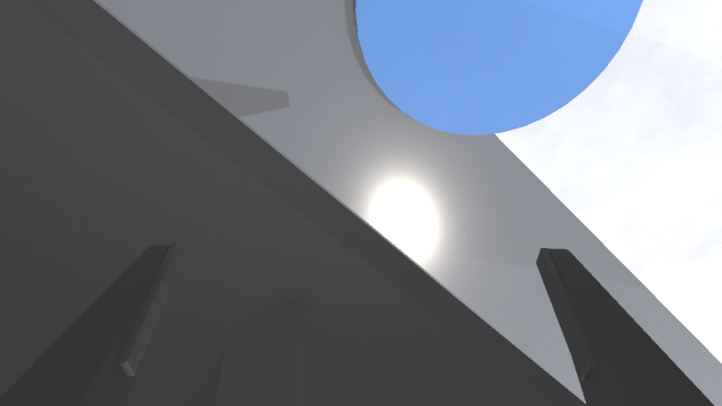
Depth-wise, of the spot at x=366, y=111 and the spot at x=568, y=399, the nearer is the spot at x=366, y=111.
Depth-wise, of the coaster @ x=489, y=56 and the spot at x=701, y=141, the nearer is the coaster @ x=489, y=56.
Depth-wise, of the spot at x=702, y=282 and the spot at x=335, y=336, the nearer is the spot at x=702, y=282.
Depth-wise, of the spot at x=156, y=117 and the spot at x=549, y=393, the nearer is the spot at x=156, y=117.
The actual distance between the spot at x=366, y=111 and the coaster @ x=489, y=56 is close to 51 millimeters.
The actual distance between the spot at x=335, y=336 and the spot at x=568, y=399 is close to 1160 millimeters.
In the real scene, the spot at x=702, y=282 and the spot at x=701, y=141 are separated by 101 millimeters, point to point.
